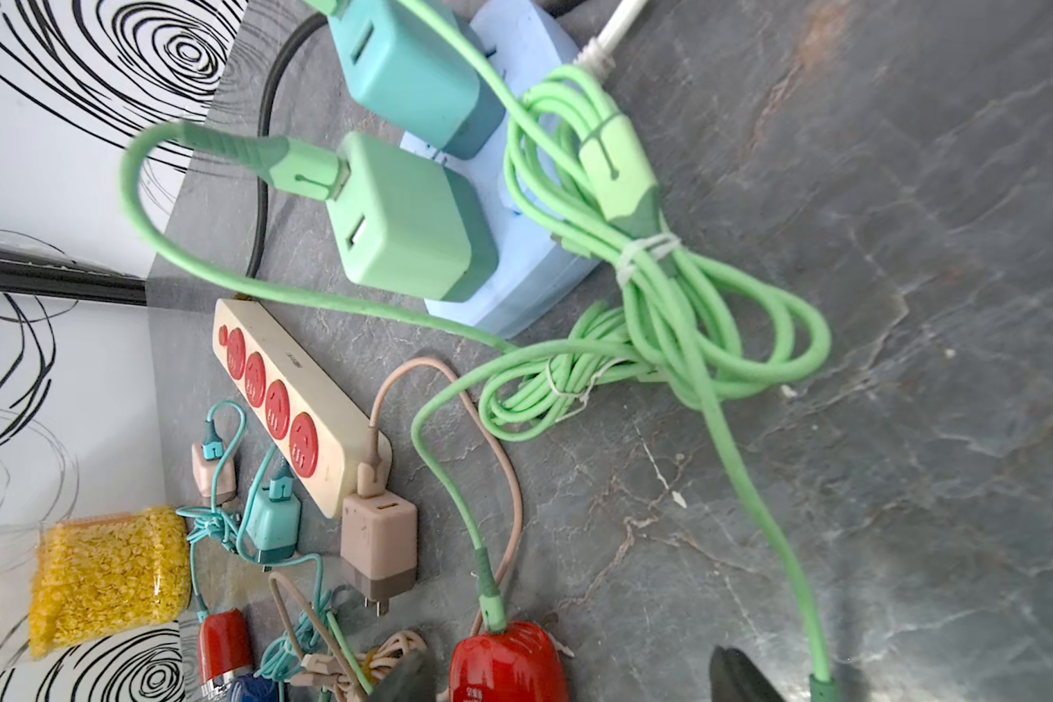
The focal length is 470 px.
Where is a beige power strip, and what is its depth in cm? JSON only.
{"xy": [307, 413], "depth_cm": 28.1}
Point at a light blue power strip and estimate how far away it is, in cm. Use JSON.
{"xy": [538, 271], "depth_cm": 16.4}
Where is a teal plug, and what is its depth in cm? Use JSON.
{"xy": [413, 81], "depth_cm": 14.1}
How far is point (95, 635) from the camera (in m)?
0.517
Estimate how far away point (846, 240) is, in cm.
12.6
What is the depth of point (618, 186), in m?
0.115
